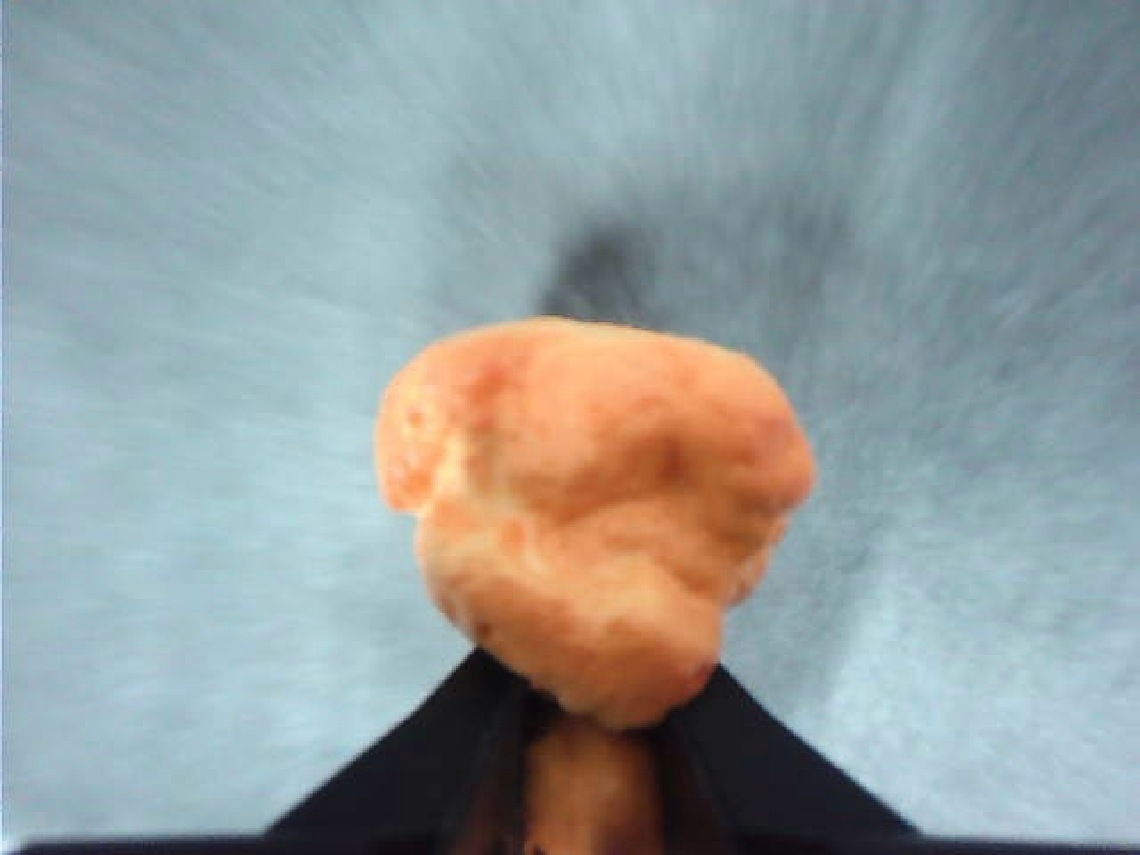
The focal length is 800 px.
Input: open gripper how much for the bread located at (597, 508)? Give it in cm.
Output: roughly 5.1cm
